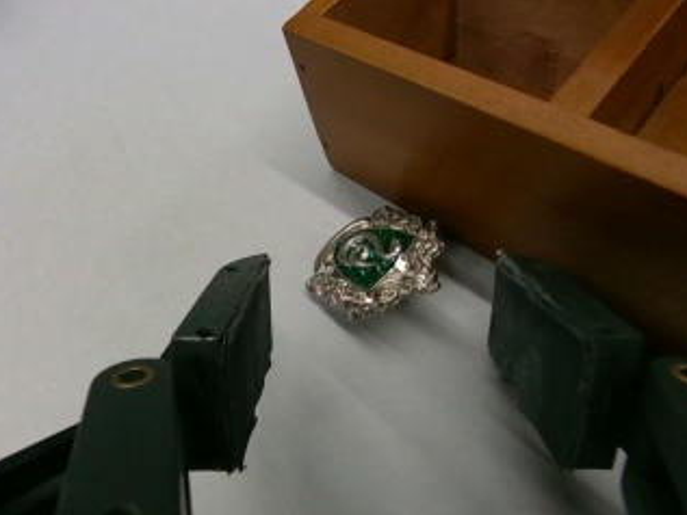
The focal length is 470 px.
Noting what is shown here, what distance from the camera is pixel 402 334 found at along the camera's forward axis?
12.0 centimetres

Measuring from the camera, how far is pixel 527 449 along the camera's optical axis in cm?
10.1

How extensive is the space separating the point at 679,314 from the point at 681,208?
0.03m

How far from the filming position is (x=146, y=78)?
0.648ft

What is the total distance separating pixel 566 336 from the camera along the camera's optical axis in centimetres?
6.8

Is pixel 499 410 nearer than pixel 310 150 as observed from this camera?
Yes

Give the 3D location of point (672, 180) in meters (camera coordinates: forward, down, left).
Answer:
(0.069, -0.011, -0.049)

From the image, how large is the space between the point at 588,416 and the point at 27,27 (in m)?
0.30

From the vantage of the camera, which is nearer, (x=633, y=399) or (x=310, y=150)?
(x=633, y=399)

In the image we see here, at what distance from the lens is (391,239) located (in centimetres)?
12.0

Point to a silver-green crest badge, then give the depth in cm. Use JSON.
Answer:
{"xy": [376, 262], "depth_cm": 11.7}

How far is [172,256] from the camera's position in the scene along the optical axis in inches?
5.79

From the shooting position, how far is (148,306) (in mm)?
140

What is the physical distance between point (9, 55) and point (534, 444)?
0.928 feet

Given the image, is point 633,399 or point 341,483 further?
point 341,483

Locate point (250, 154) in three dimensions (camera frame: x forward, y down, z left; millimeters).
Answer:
(163, -36, 32)

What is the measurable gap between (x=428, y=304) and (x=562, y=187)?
0.160 feet

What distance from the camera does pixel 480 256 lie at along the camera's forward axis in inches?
4.97

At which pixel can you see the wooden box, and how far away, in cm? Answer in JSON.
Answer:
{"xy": [579, 180], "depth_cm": 8.0}
